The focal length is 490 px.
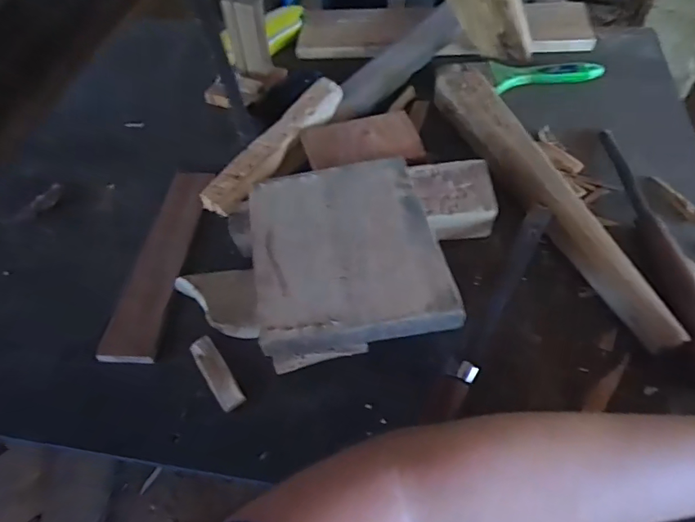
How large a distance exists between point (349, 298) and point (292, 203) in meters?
0.107

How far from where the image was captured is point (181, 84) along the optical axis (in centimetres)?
65.6

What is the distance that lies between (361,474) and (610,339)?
0.246 metres

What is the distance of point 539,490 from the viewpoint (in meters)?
0.279

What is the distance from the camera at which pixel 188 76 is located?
0.684 m

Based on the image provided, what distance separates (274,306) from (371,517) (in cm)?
15.6

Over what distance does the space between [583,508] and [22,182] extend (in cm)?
54.1

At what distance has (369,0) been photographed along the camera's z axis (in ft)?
2.851

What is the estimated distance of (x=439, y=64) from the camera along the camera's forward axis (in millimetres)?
621

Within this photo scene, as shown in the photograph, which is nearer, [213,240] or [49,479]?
[213,240]

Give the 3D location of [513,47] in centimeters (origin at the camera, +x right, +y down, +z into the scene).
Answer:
(19.9, -25.4, 59.0)

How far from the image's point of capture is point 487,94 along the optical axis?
20.49 inches

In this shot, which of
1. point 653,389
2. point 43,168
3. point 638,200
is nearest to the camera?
point 653,389

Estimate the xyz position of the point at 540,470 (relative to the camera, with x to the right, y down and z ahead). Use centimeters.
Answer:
(10.9, 11.9, 28.1)

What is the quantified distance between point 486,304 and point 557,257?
8.0cm

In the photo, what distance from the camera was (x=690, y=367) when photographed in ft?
1.188

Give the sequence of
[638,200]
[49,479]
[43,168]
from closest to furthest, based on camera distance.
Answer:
[638,200]
[43,168]
[49,479]

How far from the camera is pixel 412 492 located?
26.0cm

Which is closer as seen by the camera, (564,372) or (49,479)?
(564,372)

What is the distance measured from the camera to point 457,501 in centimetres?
26.3

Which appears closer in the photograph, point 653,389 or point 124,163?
point 653,389

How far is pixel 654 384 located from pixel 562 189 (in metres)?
0.177

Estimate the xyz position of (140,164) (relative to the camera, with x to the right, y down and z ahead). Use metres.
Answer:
(-0.242, -0.112, 0.576)
